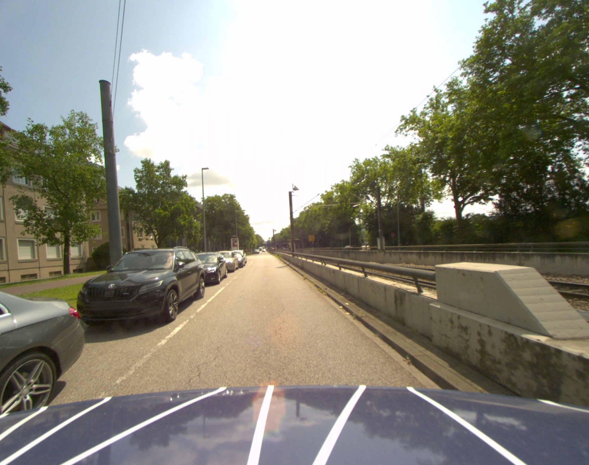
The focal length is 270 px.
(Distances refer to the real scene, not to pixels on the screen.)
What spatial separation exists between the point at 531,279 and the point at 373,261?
16.0 meters

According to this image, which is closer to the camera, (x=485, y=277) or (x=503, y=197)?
(x=485, y=277)

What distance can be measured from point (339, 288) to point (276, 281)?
5204 millimetres

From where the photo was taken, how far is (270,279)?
1406 cm

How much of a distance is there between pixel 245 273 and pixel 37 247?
23.6 m

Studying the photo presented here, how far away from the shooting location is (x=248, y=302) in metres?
8.24

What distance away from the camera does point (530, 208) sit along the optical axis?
25044mm

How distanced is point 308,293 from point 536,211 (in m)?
23.8

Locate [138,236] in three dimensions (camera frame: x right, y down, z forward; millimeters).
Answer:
(-26513, 743, 43499)

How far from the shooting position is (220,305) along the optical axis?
7782mm

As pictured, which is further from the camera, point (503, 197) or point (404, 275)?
point (503, 197)

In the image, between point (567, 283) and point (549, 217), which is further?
point (549, 217)

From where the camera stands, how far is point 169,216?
124 feet

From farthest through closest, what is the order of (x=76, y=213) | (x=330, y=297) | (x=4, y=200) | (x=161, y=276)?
(x=4, y=200), (x=76, y=213), (x=330, y=297), (x=161, y=276)

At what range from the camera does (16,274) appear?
22.3 m

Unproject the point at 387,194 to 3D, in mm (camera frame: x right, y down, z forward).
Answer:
(17333, -7152, 54214)

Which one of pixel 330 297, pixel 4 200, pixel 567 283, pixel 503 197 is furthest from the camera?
pixel 503 197

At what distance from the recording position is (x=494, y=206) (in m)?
26.0

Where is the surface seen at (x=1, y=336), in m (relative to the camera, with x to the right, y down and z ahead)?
(-2.57, 0.91, 2.10)

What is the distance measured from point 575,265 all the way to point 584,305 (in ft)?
16.4

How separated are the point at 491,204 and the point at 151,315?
113 feet

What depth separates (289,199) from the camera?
2562cm

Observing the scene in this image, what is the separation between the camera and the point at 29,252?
79.1ft
